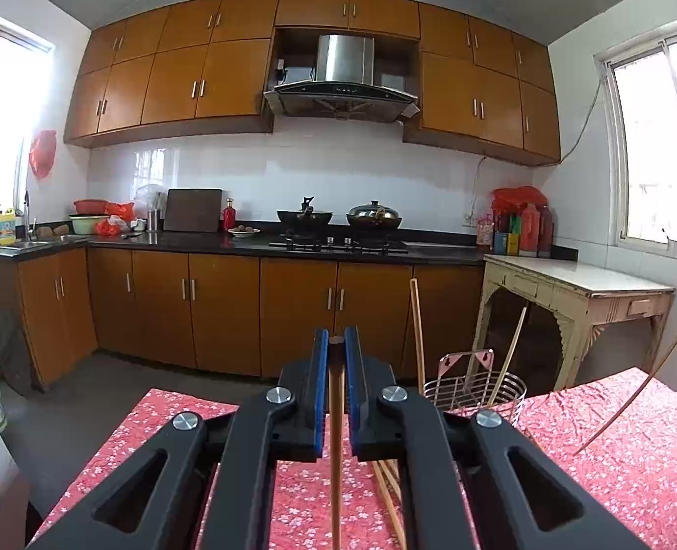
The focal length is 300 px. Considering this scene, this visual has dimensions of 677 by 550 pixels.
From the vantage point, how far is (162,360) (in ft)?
4.962

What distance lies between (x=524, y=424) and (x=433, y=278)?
1.111 meters

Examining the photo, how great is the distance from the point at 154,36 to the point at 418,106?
6.026 ft

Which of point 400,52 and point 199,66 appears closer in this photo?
point 199,66

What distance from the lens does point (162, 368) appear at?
4.986 feet

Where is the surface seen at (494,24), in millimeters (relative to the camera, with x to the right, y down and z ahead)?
(1116, -1750, 1366)

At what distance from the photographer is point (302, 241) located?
5.304 ft

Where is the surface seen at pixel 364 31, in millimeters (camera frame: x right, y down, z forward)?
(158, -1453, 1374)

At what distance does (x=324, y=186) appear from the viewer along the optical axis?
1.917 m

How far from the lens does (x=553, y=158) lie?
1.595m

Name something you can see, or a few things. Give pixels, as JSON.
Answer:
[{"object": "bench", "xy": [642, 461]}]

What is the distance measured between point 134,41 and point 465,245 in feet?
9.298

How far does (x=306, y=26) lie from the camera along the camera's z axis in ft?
4.429

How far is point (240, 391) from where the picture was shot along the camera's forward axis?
4.804ft

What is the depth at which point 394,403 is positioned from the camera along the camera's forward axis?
2.96 inches

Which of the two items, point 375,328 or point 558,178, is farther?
point 558,178

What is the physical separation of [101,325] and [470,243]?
2.569 metres
